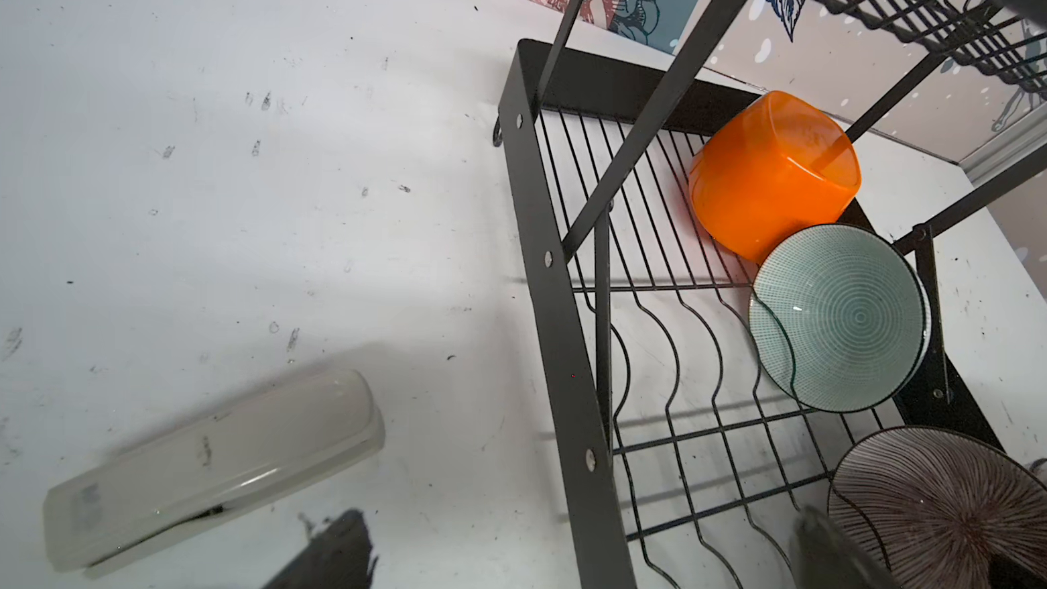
[request] Camera distance of the green patterned bowl seen at x=837, y=302, in cm?
[reply] 30.7cm
[request] Camera distance of the orange bowl seen at x=775, y=176, in cm?
[reply] 31.1cm
[request] Camera distance of the dish rack seen at x=694, y=456, in cm?
[reply] 27.8cm
